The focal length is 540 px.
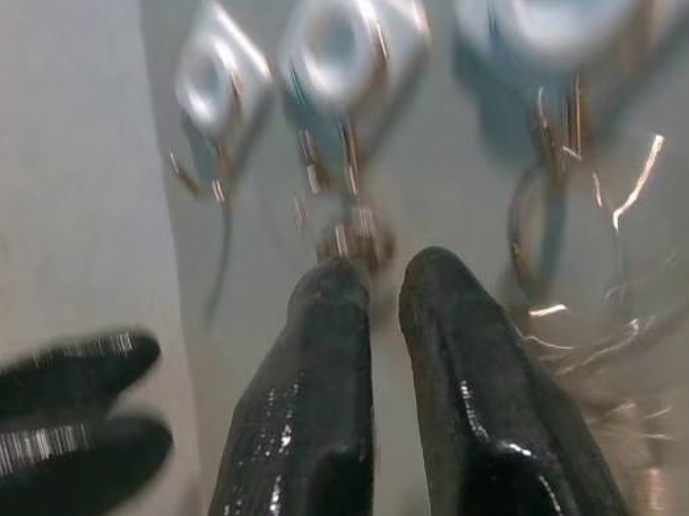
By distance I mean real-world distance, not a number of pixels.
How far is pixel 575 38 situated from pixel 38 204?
0.316 m

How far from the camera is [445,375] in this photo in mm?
66

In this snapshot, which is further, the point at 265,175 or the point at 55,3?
the point at 55,3

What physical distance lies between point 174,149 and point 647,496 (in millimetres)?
183

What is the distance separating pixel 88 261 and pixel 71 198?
1.38 inches

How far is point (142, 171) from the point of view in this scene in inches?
8.92

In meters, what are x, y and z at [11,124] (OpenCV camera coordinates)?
(-0.205, -0.082, 0.326)

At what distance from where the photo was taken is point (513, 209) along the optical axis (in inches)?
4.55

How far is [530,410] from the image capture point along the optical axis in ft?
0.197

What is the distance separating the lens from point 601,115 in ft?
0.325

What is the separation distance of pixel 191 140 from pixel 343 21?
0.278ft

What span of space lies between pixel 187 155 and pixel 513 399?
16.7 cm

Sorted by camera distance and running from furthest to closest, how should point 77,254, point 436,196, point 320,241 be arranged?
point 77,254 → point 320,241 → point 436,196

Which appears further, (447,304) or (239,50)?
(239,50)

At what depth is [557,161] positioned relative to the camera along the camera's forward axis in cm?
10.6

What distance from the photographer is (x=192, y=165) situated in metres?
0.197

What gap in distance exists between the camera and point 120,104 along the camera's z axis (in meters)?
0.230

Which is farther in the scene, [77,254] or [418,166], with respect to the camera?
[77,254]

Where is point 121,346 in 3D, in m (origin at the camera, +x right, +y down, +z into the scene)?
(-0.077, 0.031, 0.187)

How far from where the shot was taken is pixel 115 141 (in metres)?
0.239

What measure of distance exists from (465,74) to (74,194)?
235mm

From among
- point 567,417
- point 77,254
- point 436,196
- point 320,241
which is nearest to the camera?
point 567,417

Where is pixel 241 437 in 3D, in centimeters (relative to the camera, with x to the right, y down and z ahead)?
(-1.2, 2.0, 6.0)
